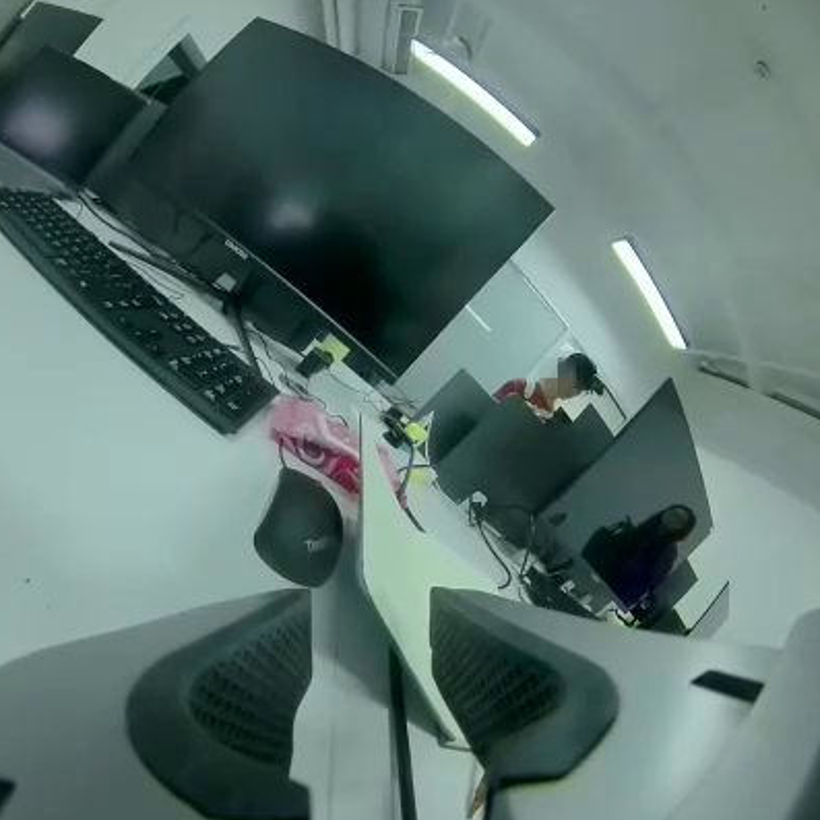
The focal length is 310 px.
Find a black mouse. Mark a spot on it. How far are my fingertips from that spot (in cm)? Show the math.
Where the fingertips would meet: at (393, 580), depth ~ 11.0 cm
Black mouse: at (298, 538), depth ~ 17.5 cm
Ahead = object depth - fingertip depth = 17.5 - 11.0 = 6.5 cm
Right of the fingertips ~ -5.1 cm
Down from the fingertips ~ 0.6 cm
Straight-line distance = sqrt(ahead**2 + right**2 + down**2) = sqrt(6.5**2 + (-5.1)**2 + 0.6**2) = 8.3 cm
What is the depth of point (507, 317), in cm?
312.1
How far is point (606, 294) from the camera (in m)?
3.047
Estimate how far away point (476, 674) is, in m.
0.080
